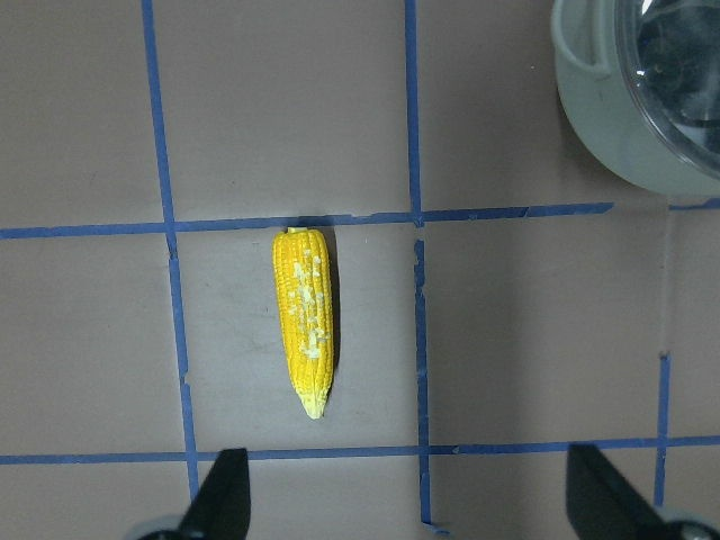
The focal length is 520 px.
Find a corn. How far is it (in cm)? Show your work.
Location: (300, 264)
Endpoints: (298, 227), (313, 418)
Apparent size = sqrt((313 - 298)**2 + (418 - 227)**2) = 192 px
Real size ~ 18.2 cm
Depth = focal length * real size / apparent size = 520 * 18.2 / 192 = 49.3 cm
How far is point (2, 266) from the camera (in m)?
0.511
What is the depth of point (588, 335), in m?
0.507
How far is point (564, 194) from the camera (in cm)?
48.6
